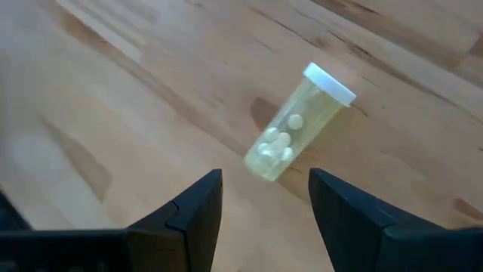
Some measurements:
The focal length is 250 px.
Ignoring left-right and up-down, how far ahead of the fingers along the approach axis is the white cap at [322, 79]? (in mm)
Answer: 24 millimeters
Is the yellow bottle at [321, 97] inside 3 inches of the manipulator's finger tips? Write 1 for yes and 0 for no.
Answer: 1
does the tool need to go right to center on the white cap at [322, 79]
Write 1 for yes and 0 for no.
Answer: 1
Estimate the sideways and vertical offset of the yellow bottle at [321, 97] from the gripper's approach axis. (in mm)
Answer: right 27 millimeters, then up 31 millimeters
